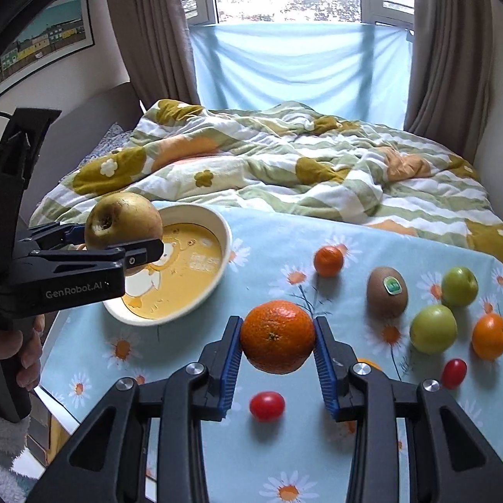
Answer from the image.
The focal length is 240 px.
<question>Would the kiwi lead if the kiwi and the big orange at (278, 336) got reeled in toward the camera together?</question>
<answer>No.</answer>
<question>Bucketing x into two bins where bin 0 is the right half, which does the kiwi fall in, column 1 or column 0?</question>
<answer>Column 0.</answer>
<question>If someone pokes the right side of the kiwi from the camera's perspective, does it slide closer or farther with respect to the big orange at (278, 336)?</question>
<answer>Closer.</answer>
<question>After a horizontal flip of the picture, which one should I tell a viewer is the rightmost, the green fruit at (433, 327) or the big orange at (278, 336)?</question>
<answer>The big orange.</answer>
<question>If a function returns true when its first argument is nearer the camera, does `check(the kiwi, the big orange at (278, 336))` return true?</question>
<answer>No.</answer>
